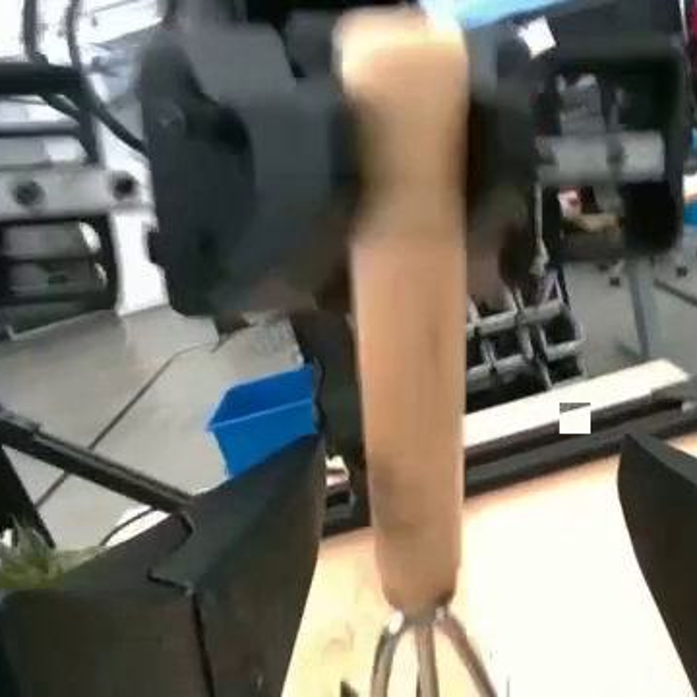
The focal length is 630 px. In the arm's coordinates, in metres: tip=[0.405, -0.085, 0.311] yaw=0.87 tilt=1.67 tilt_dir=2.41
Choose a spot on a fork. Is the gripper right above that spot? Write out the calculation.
Fork: at (405, 308)
Going straight down, the gripper lands at: (467, 458)
Gap right in the picture: about -0.004 m
Gap up in the picture: about -0.011 m (measured parallel to the ground, though from here the point appears above the landing spot)
Picture right, in the arm's axes = (cos(yaw), sin(yaw)) = (cos(0.87), sin(0.87)) = (0.645, 0.764)
Picture up, in the arm's axes = (-sin(yaw), cos(yaw)) = (-0.764, 0.645)
Move = gap right * picture right + gap up * picture up = -0.004 * (0.645, 0.764) + (-0.011) * (-0.764, 0.645) = (0.006, -0.010) m
Target = tip + move = (0.405, -0.085) + (0.006, -0.010) = (0.411, -0.095) m
Length of the move = sqrt(0.006^2 + (-0.010)^2) = 0.012 m
Lined up (within 0.02 m)? 0.012 < 0.02, so yes
